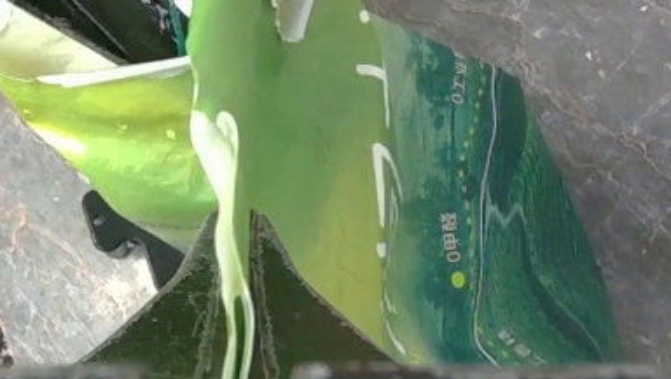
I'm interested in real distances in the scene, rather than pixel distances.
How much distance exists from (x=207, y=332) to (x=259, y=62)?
0.081 m

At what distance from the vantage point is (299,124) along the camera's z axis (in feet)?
0.535

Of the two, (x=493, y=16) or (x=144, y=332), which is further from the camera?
(x=493, y=16)

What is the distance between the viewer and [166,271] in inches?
15.52

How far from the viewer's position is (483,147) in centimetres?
22.3

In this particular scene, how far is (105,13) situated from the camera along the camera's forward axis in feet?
0.569

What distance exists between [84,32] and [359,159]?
73 millimetres

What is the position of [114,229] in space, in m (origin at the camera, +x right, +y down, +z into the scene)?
(-0.121, 0.022, 0.402)

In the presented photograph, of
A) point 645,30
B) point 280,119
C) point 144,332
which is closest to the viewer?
point 144,332

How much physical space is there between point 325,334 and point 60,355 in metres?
0.359

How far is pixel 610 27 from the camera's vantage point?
0.369 metres

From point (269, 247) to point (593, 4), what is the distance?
299 mm

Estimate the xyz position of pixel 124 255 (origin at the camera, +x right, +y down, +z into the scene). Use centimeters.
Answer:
(-11.6, 3.6, 40.6)

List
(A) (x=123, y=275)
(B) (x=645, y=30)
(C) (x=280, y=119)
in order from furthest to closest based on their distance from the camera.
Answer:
(A) (x=123, y=275) → (B) (x=645, y=30) → (C) (x=280, y=119)

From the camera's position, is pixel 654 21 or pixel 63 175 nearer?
pixel 654 21

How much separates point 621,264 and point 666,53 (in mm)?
100

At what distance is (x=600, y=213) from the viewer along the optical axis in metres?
0.354

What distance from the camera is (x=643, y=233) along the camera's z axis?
13.73 inches

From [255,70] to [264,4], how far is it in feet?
0.061

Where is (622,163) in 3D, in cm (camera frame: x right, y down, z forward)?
(12.8, -1.3, 35.6)

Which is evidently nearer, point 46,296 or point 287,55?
point 287,55

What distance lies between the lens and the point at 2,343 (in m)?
0.419

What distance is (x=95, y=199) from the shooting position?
0.403 meters
